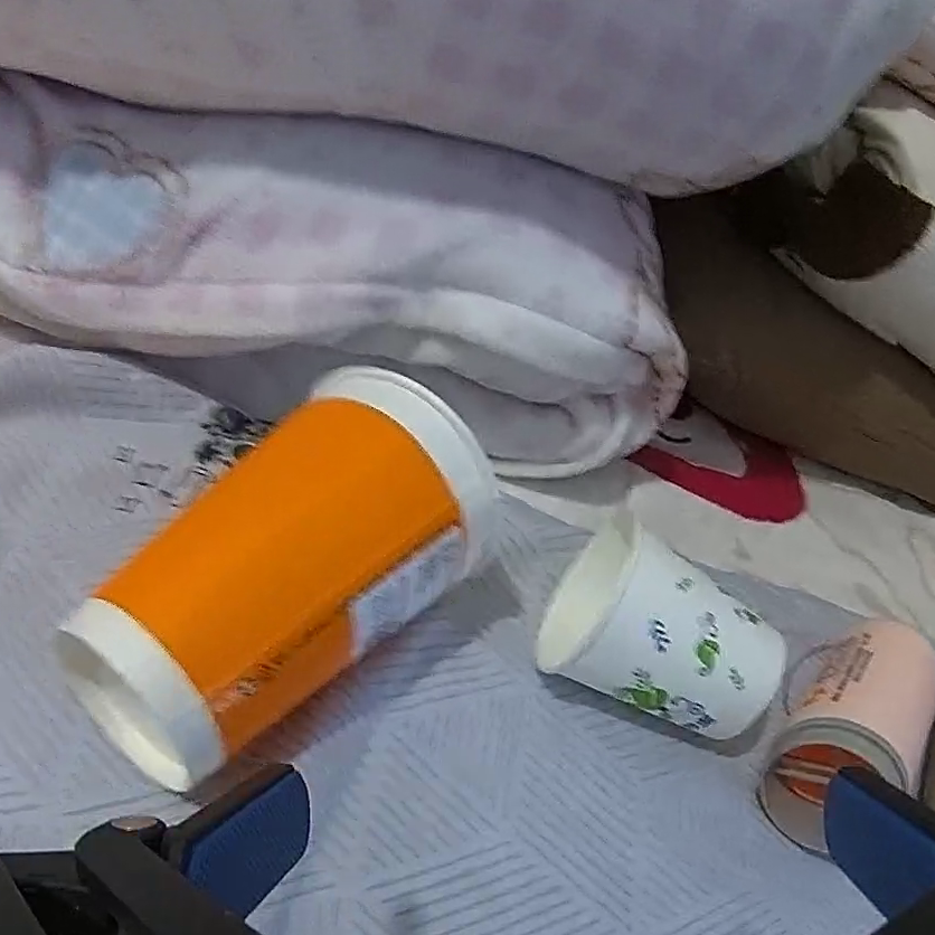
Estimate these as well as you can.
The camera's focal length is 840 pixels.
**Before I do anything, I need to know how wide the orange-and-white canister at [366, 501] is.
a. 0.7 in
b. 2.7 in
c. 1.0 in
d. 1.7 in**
b

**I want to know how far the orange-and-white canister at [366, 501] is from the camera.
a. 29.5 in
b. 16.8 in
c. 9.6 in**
c

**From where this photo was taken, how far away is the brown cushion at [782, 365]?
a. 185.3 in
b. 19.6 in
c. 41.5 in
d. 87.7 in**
b

